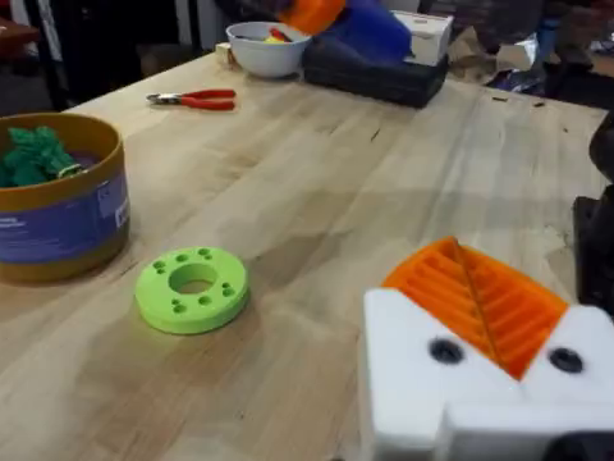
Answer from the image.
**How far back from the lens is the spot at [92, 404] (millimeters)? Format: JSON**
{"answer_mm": 317}

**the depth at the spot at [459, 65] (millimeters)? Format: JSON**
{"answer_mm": 1463}

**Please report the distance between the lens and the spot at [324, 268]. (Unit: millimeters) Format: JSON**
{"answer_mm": 436}

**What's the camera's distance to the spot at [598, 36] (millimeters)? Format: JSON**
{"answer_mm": 1662}

